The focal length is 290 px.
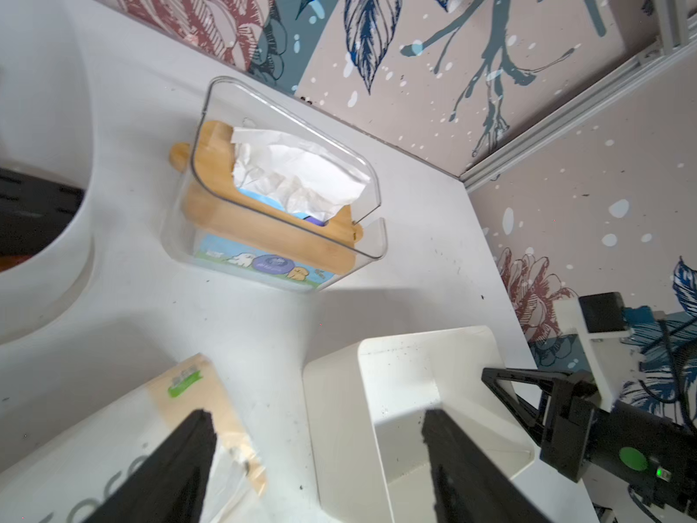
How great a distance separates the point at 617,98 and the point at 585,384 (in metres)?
0.657

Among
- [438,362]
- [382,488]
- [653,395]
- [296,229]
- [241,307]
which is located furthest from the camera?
[653,395]

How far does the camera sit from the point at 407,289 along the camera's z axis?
1.548ft

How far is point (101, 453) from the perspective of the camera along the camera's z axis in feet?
0.428

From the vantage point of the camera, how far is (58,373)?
176 millimetres

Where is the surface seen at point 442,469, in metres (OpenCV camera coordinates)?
(0.026, 0.055, 0.087)

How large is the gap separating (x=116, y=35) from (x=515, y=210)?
854 millimetres

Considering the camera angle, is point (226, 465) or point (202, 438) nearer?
point (202, 438)

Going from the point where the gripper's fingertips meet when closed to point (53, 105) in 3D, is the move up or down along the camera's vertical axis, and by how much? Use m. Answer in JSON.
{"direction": "up", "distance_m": 0.123}

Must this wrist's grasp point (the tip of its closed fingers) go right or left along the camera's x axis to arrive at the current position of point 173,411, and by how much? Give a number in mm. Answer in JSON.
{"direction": "left", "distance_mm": 89}

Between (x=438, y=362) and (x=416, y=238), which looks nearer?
(x=438, y=362)

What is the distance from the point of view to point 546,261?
2.432 feet

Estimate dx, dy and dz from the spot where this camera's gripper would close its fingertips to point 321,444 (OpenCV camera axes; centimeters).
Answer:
(-1.5, 10.2, 16.4)

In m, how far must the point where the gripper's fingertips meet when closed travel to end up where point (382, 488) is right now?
0.142

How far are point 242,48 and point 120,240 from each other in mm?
345

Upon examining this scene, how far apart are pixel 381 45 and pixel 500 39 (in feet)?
0.750

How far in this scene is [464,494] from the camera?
0.075 metres

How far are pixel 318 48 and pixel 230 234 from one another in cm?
38.9

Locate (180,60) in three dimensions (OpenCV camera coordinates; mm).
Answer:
(-209, -233, 341)

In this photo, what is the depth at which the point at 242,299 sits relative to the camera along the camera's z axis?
11.12 inches

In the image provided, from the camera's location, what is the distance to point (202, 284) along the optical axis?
261 mm

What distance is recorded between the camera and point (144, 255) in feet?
0.775

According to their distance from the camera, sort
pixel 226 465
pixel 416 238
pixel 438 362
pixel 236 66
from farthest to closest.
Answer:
pixel 416 238 → pixel 236 66 → pixel 438 362 → pixel 226 465

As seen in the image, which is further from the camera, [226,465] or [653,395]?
[653,395]

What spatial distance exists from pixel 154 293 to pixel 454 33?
0.599m

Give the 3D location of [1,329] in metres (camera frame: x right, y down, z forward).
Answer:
(-0.202, 0.037, 0.152)

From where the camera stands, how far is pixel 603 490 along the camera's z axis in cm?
64.3
